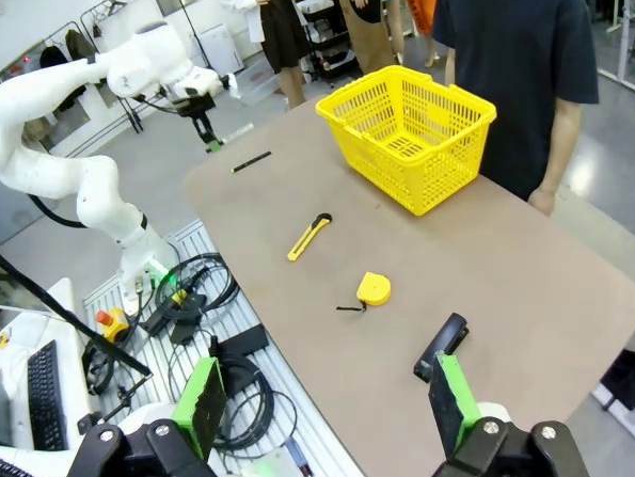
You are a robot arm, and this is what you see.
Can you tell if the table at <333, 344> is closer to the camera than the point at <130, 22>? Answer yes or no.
Yes

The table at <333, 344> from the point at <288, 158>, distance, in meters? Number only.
0.602

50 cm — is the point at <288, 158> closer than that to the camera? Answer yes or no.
No

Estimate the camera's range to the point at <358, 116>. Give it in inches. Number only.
37.1

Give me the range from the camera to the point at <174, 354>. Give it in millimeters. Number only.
932

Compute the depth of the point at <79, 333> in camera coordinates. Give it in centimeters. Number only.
100.8

